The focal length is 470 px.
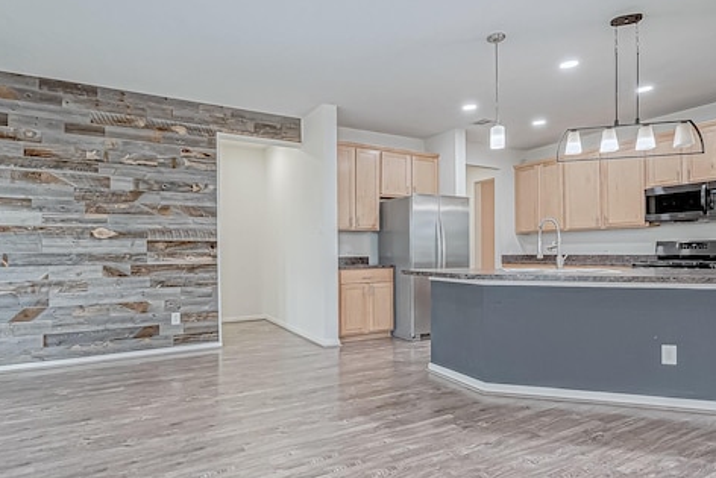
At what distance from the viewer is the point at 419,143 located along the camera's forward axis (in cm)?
693

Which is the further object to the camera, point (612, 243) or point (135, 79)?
point (612, 243)

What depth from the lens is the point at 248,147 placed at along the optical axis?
726cm

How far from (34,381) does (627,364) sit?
470 centimetres

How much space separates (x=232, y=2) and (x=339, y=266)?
11.9 ft

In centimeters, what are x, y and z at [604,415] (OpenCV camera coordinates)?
(163, 115, 312)

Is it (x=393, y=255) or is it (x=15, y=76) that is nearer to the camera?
(x=15, y=76)

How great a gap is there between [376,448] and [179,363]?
9.03ft

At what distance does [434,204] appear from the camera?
5.89 metres

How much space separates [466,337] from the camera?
12.5 ft

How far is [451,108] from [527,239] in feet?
9.98

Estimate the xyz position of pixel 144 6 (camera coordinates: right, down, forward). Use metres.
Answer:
(-1.43, -1.57, 3.10)

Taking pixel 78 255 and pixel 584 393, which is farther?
pixel 78 255

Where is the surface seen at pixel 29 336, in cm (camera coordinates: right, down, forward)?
(-305, 89, 451)

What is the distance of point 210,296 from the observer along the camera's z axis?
17.6 feet

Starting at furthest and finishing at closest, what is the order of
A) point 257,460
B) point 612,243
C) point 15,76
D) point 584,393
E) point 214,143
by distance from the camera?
point 612,243
point 214,143
point 15,76
point 584,393
point 257,460

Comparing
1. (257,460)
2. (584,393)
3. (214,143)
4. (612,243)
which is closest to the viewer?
(257,460)

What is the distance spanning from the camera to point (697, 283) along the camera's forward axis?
2.87 meters

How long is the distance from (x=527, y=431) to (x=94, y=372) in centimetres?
372

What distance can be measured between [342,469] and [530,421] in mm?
1323

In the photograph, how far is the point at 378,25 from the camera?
3.31m

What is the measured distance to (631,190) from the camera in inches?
225

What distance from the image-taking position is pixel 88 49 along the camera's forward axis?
380cm
